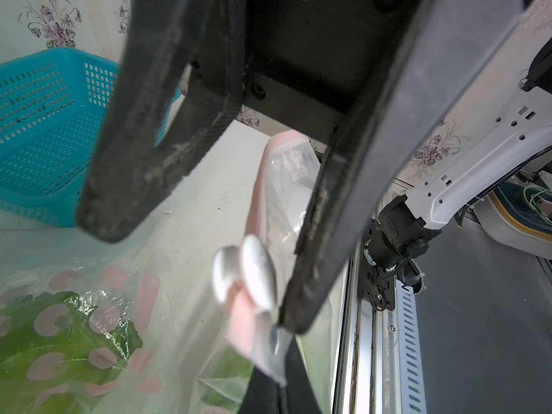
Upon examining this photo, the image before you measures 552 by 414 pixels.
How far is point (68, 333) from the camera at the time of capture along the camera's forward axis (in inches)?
8.61

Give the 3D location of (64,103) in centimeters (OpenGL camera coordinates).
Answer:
(-45.7, 21.1, -50.7)

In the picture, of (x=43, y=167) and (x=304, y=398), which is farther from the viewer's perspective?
(x=43, y=167)

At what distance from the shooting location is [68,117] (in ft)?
1.675

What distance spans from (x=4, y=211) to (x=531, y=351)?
0.959m

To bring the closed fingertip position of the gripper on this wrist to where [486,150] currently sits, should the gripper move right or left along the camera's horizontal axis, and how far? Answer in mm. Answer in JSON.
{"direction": "right", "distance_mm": 263}

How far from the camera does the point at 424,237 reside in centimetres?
38.8

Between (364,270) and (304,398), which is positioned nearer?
(304,398)

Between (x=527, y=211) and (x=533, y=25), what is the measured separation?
1.485ft

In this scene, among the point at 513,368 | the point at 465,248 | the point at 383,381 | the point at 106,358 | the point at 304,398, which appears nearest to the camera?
the point at 304,398

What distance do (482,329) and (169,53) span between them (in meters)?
0.647

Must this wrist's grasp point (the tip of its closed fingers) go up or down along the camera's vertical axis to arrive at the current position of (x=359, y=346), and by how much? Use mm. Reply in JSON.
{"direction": "down", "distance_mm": 164}

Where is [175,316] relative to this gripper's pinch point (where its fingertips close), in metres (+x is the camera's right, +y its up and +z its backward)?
(-0.144, -0.095, -0.237)

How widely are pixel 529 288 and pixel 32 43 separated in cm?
122.8

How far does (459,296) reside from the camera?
0.492 m

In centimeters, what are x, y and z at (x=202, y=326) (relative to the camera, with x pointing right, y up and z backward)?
(-10.4, -15.9, -33.5)

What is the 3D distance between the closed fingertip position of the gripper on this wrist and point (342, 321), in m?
0.351

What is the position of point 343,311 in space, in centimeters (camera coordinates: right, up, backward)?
(11.9, -17.2, -40.9)

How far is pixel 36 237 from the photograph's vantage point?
0.349m

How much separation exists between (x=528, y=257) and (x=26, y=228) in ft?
3.715

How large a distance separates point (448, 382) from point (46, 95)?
34.99 inches

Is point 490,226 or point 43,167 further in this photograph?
point 490,226

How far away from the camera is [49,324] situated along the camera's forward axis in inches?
8.41

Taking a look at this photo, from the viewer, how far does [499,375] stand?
40.5cm

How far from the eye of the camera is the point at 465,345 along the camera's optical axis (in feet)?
1.393

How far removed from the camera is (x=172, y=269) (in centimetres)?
37.2

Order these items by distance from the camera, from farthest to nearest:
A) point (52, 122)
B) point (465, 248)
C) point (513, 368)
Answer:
point (465, 248)
point (52, 122)
point (513, 368)
